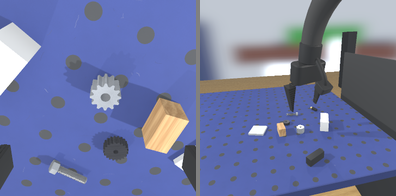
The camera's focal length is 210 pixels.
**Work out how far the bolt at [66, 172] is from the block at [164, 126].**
Approximately 0.15 m

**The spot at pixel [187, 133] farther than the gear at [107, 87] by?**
Approximately 0.06 m

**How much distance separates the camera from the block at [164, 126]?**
Approximately 0.21 m

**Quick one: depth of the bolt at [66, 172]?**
Approximately 0.29 m

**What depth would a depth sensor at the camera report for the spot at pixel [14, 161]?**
Approximately 0.30 m

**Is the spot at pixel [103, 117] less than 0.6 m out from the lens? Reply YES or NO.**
YES

